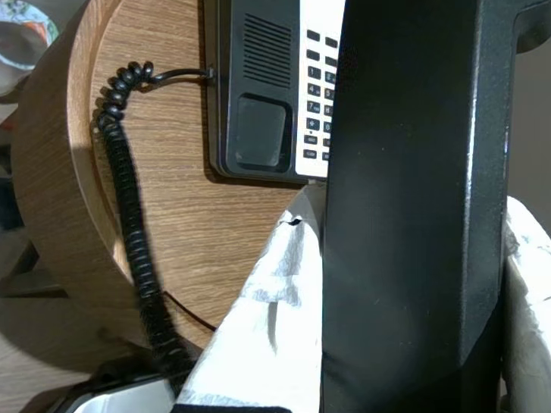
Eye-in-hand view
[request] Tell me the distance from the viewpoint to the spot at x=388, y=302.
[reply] 10.0 cm
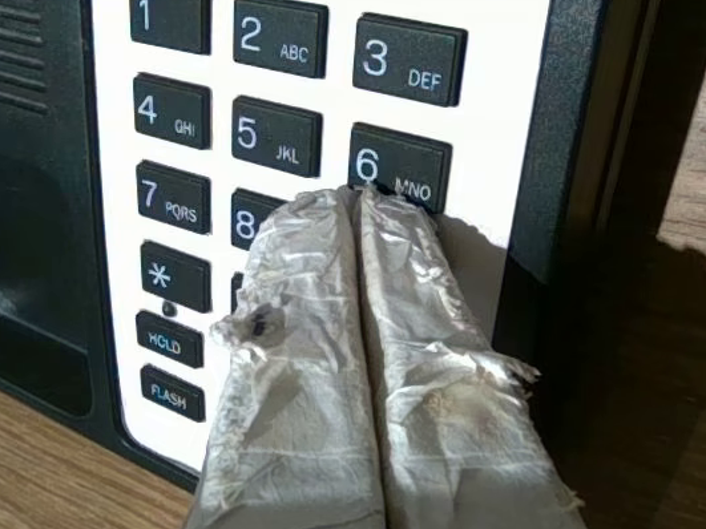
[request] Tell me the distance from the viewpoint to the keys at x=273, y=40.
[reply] 11.9 cm
